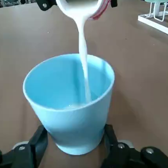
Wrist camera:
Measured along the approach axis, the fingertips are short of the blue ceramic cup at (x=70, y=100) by 0.03 m.
